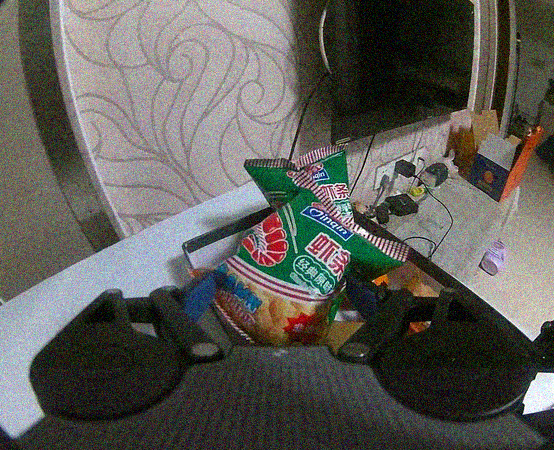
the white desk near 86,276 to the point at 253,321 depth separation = 116 millimetres
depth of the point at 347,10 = 360 millimetres
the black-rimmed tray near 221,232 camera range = 256 millimetres
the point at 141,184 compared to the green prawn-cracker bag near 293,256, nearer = the green prawn-cracker bag near 293,256
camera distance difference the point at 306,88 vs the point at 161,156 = 99 millimetres
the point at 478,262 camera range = 775 millimetres
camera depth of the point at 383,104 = 546 millimetres
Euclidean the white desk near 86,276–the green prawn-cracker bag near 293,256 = 286 millimetres
